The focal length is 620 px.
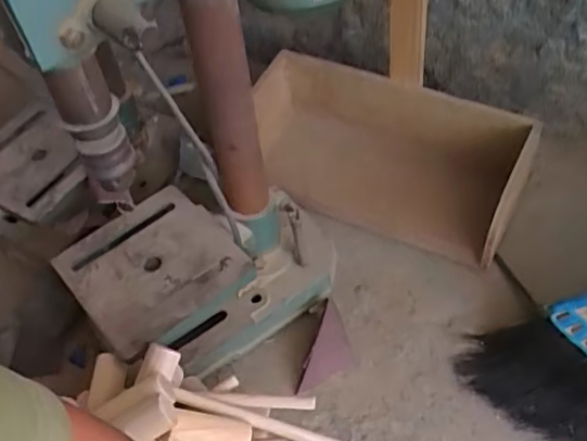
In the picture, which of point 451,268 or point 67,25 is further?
point 451,268

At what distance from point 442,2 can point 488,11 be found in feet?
0.178

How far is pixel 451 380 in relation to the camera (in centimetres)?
65.6

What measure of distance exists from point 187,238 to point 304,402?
0.706ft

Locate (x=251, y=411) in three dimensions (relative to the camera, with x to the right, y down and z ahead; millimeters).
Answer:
(-38, 173, 565)

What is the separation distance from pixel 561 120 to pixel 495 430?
1.320ft

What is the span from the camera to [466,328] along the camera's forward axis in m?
0.681

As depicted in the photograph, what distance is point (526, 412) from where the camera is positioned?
61.7cm

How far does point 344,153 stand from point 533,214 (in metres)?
0.253

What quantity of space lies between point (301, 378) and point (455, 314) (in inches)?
7.30

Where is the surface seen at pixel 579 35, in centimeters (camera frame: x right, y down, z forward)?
(31.9, -20.6, 69.1)

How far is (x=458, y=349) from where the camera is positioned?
67.1cm

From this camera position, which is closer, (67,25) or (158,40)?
(67,25)

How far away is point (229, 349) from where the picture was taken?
67.6 cm

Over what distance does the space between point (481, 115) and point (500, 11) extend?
0.119 metres

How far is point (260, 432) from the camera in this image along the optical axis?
570mm

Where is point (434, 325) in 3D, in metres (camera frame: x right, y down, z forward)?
(0.157, 0.117, 0.693)

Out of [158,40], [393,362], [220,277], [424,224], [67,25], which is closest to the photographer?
[67,25]

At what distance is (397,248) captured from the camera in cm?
76.2

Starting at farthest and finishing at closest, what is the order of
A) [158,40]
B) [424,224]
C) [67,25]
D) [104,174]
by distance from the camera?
[158,40]
[424,224]
[104,174]
[67,25]

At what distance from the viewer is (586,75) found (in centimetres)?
73.1

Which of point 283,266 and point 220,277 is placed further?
point 283,266

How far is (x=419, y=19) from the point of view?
0.614m
